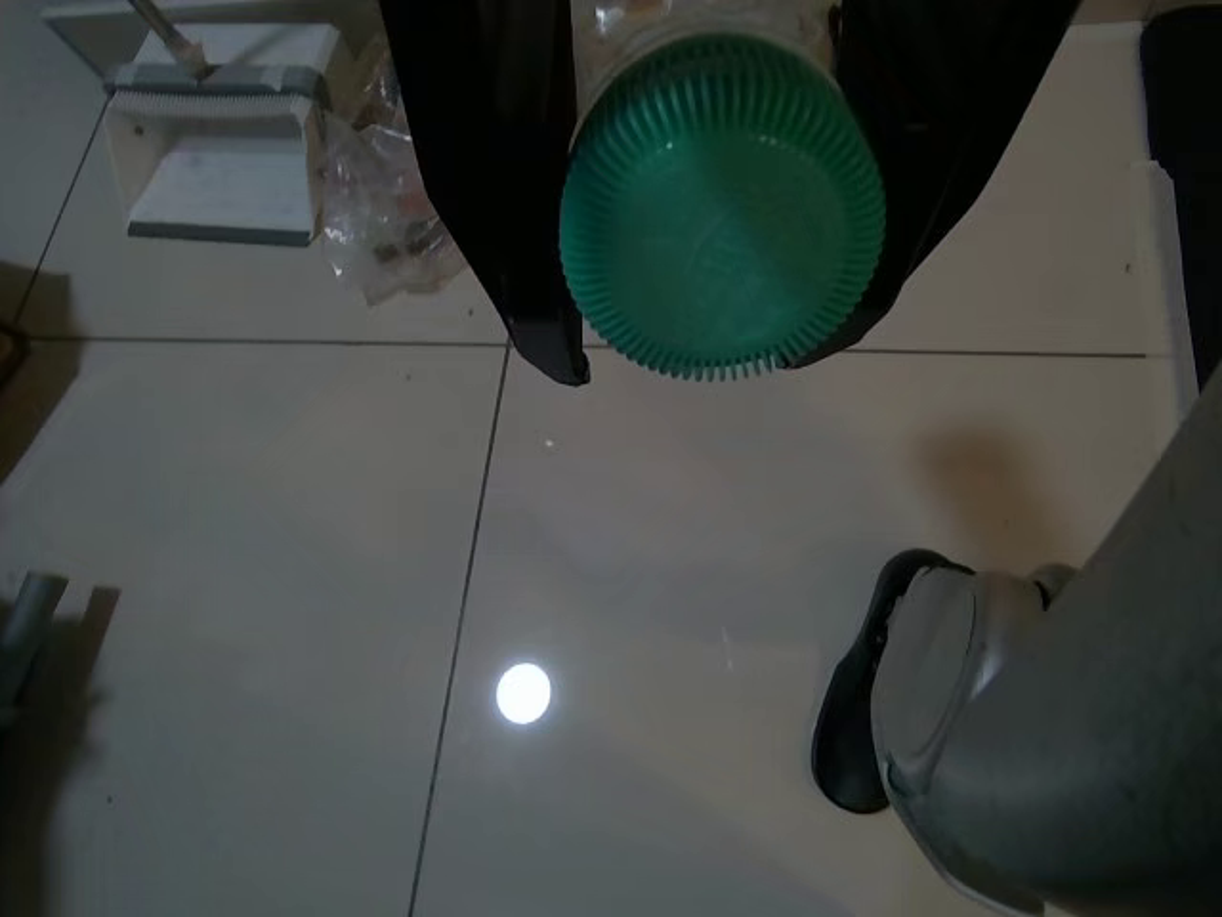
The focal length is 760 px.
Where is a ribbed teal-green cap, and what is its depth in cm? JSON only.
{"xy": [722, 211], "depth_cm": 6.7}
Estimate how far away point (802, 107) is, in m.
0.064
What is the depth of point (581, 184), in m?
0.068
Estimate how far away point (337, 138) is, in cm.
61.1
